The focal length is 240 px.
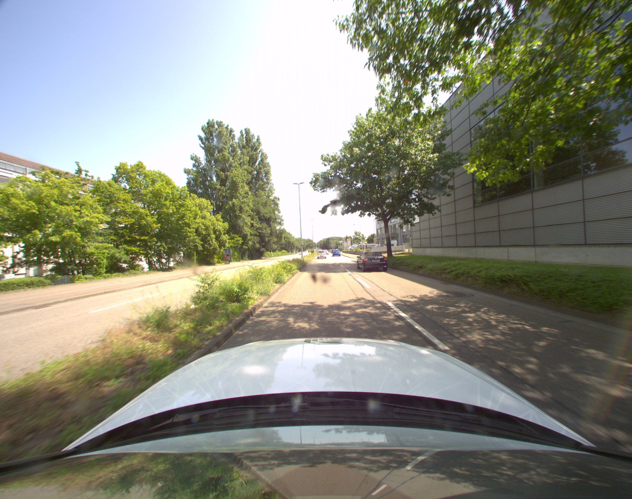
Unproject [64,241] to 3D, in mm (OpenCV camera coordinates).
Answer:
(-16017, -384, 14793)

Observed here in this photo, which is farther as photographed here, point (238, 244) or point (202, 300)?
point (238, 244)

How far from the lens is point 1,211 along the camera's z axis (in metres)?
13.2

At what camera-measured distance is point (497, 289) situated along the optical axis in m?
7.43

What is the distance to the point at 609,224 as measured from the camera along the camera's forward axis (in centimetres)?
1079

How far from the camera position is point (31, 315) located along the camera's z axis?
7.47m

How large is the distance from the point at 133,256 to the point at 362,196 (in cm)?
2154

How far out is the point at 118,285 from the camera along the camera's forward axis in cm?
1381

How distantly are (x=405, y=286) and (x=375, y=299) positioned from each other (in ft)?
8.81

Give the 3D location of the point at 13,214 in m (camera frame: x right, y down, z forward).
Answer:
(-17.05, -1.83, 13.14)

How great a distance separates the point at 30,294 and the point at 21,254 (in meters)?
8.52

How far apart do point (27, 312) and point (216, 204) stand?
4320 centimetres

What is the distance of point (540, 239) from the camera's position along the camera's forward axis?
46.8ft

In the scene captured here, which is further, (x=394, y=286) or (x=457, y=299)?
(x=394, y=286)

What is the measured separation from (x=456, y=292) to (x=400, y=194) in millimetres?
13316

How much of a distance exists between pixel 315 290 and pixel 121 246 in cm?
1882

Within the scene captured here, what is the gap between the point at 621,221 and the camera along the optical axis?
10400mm

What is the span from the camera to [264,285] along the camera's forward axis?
25.6ft

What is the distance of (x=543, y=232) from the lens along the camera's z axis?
14.0m

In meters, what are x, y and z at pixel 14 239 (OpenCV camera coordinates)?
(-17.38, -0.47, 13.42)

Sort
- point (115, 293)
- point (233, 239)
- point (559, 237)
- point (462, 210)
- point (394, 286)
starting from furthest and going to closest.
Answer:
1. point (233, 239)
2. point (462, 210)
3. point (559, 237)
4. point (115, 293)
5. point (394, 286)

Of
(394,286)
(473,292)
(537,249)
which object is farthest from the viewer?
(537,249)

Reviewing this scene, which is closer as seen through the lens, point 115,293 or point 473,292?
point 473,292
